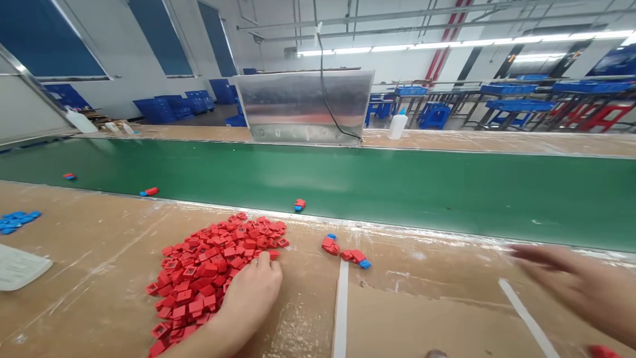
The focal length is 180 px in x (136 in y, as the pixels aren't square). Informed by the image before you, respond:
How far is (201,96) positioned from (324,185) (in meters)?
6.399

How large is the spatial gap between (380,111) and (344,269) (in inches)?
200.50

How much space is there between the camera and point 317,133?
0.937m

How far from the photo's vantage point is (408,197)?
108.8 centimetres

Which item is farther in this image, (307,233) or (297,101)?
(297,101)

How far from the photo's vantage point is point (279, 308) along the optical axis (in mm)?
272

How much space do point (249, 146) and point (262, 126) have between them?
0.544ft

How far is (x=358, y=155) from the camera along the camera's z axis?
3.227ft

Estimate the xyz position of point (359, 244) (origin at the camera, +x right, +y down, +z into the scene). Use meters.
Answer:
(0.090, 0.191, 0.393)

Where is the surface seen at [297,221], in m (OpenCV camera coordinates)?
(-0.055, 0.148, 0.454)

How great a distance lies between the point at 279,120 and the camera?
920mm

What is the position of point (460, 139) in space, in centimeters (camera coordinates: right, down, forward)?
(77.5, -28.0, 106.9)

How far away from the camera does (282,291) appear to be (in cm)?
29.5

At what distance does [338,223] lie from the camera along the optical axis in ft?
1.488

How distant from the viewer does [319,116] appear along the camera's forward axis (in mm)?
889

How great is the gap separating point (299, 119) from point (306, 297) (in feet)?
2.969

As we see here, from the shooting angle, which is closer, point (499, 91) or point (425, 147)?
point (425, 147)

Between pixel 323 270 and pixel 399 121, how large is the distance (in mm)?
997

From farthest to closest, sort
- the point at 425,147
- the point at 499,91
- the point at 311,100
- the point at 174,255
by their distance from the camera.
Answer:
the point at 499,91 > the point at 425,147 > the point at 311,100 > the point at 174,255

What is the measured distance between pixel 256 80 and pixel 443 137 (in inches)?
41.73

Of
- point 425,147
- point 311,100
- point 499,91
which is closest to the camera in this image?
point 311,100

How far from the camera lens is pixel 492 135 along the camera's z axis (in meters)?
1.136

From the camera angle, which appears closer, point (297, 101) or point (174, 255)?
point (174, 255)
